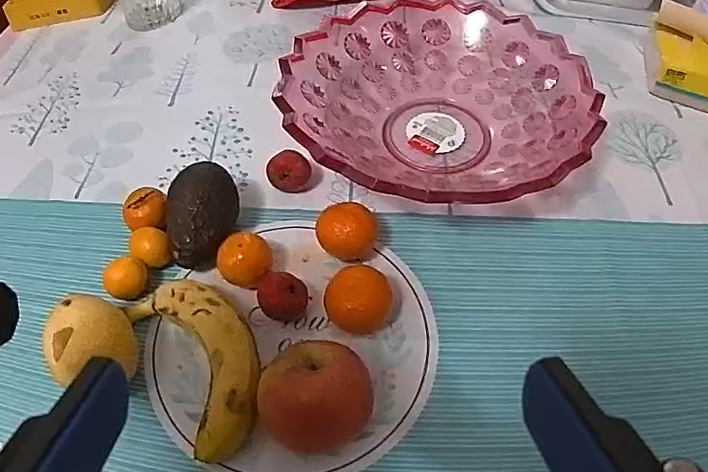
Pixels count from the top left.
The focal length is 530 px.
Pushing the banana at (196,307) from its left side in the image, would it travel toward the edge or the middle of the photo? the middle
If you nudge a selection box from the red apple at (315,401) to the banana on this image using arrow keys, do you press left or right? left
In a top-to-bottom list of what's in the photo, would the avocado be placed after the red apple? no
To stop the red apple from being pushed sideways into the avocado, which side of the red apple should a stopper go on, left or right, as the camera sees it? left
